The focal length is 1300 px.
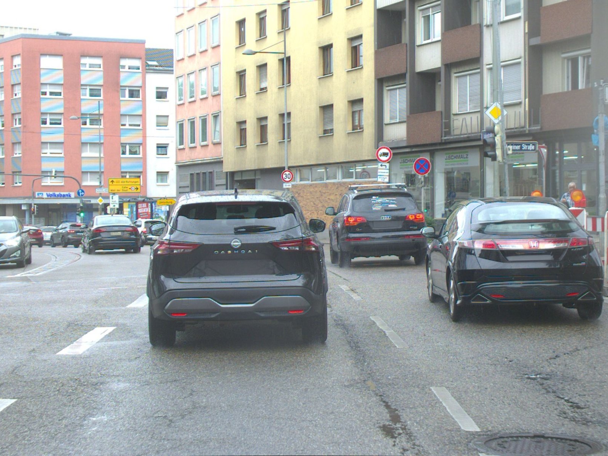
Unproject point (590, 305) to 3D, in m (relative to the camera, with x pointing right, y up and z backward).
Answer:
(3.15, -0.85, -14.39)

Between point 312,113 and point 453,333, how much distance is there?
49.2 meters

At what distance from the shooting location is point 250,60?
71.5 meters

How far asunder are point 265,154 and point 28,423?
60637 mm

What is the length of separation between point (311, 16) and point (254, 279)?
51892 mm

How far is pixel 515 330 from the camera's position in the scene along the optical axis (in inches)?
571

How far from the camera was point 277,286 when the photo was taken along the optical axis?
12.4 meters

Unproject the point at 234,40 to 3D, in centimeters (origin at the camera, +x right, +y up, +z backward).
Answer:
(-401, 1074, -7486)

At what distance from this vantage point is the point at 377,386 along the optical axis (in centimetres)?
1055

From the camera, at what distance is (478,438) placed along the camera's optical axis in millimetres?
8469

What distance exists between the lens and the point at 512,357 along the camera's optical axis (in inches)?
489

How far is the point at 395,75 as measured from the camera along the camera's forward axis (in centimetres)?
5419

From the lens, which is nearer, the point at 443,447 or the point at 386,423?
the point at 443,447

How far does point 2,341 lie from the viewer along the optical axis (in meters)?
14.4

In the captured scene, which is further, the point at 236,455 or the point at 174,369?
the point at 174,369

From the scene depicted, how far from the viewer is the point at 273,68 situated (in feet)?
226

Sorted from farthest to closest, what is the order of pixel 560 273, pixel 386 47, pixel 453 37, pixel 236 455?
pixel 386 47 → pixel 453 37 → pixel 560 273 → pixel 236 455

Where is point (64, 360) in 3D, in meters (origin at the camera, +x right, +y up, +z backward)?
(-2.33, -1.28, -12.64)

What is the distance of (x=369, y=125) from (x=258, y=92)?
46.0 ft

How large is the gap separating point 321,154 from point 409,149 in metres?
9.56

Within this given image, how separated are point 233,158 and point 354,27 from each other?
1846cm

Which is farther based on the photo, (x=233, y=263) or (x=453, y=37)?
(x=453, y=37)

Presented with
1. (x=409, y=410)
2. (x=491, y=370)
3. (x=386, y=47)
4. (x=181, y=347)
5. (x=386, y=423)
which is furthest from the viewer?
(x=386, y=47)
